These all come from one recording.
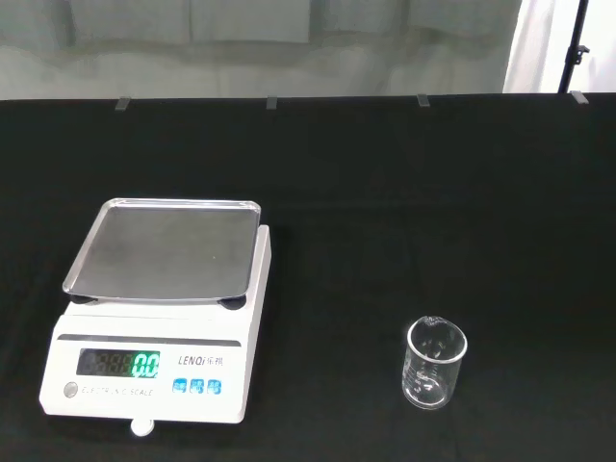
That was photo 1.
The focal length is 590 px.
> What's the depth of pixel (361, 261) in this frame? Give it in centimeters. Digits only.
72.3
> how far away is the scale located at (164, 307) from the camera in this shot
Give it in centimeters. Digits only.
57.8
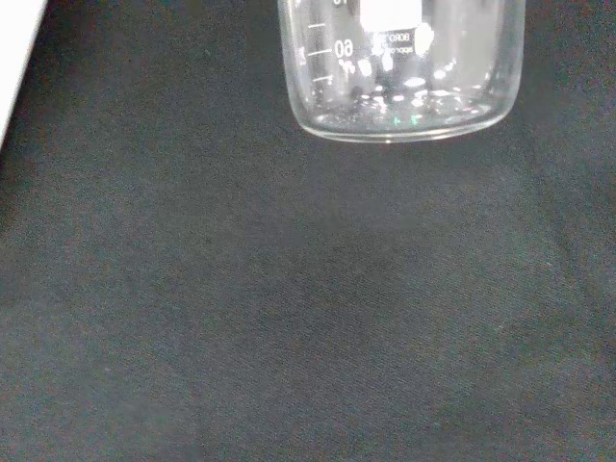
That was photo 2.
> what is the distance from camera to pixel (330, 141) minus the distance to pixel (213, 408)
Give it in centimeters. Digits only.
4.6
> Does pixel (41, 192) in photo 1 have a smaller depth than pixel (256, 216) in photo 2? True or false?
False.
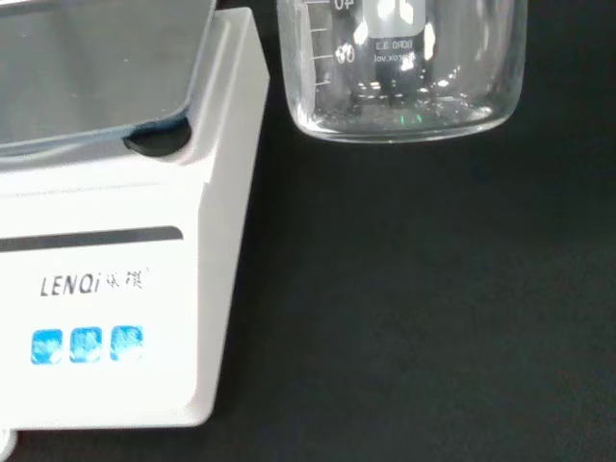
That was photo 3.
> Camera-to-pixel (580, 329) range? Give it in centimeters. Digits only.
23.6
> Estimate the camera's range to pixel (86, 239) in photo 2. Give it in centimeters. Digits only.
21.3
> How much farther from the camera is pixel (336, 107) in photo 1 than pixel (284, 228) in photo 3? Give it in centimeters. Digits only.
71.6
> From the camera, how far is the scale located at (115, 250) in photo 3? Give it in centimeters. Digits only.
22.9
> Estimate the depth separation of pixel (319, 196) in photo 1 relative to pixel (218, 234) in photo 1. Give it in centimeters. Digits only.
18.0
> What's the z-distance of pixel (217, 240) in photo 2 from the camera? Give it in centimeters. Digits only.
20.6
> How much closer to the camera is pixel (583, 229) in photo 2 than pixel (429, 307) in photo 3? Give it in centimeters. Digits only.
6.1
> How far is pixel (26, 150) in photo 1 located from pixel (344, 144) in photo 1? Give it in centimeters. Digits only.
48.4
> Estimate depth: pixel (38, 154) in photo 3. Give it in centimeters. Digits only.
24.9
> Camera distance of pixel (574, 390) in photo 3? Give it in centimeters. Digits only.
22.0
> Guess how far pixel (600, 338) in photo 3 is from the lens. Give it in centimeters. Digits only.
23.2
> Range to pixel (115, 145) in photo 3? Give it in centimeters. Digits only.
25.2
